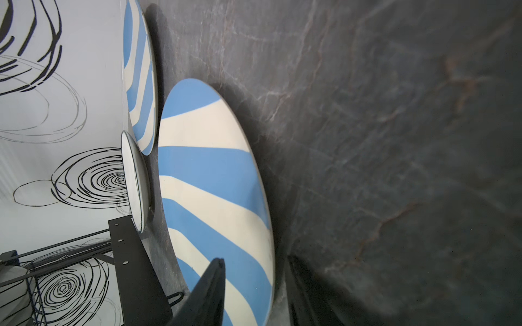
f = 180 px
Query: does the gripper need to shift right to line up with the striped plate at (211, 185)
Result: No
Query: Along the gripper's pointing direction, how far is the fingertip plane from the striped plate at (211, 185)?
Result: Approx. 5.5 centimetres
